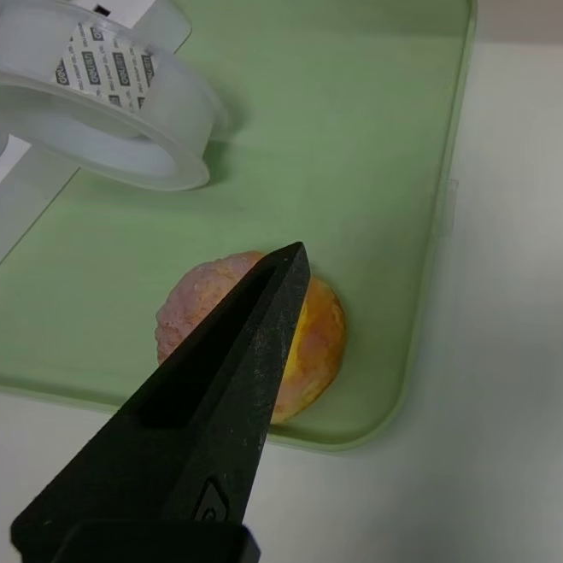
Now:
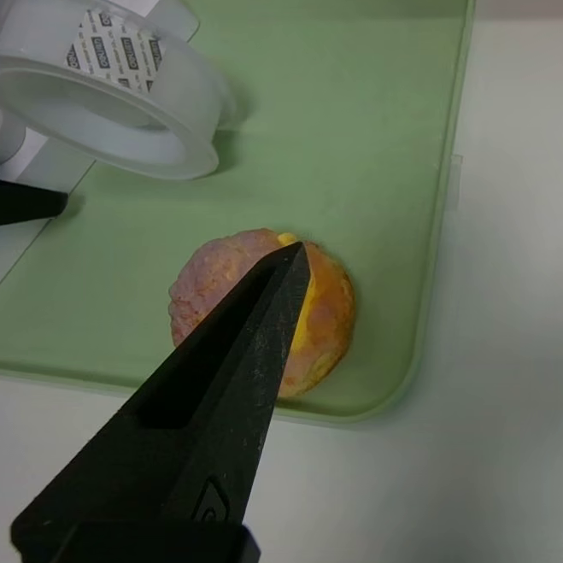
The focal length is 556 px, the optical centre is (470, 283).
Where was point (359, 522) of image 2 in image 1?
[345, 549]
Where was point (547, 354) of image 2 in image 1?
[537, 386]
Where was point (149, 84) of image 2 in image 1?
[141, 101]
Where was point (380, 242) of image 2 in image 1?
[373, 265]
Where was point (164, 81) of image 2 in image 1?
[155, 97]
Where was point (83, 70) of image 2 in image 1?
[72, 86]
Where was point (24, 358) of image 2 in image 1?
[3, 369]
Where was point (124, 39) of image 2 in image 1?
[116, 54]
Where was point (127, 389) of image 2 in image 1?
[112, 405]
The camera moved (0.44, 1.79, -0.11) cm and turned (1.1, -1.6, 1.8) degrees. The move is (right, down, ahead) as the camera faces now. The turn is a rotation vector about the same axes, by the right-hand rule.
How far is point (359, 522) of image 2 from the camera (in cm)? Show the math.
Same point in image 1: (345, 549)
Lens distortion: small
Corrected for the turn = (345, 549) rotated by (-1.1, 1.6, -1.8) degrees = (369, 564)
Shift in y = 564 − 522 = 42 px
Pixels from centre = 564 − 283 = 281 px
Depth = (focal length × move down − pixels from centre × move ahead) / shift = (556 × 1.79 − 281 × (-0.11)) / 42 = (995.24 − (-30.91)) / 42 = 1026.15 / 42 = 24.4 cm
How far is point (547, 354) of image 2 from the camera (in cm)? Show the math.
Same point in image 1: (537, 386)
Lens distortion: small
Corrected for the turn = (537, 386) rotated by (-1.1, 1.6, -1.8) degrees = (556, 395)
Shift in y = 395 − 354 = 41 px
Pixels from centre = 395 − 283 = 112 px
Depth = (focal length × move down − pixels from centre × move ahead) / shift = (556 × 1.79 − 112 × (-0.11)) / 41 = (995.24 − (-12.32)) / 41 = 1007.56 / 41 = 24.6 cm
